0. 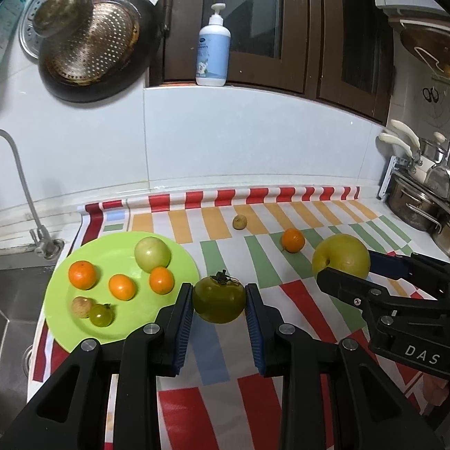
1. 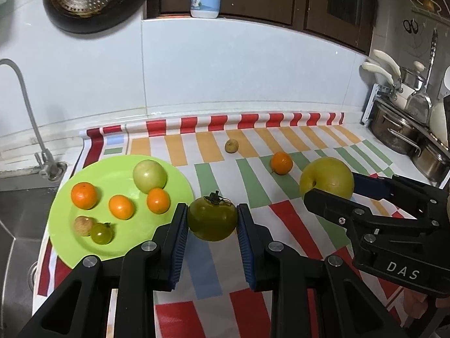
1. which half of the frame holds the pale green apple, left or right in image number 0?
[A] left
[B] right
[A]
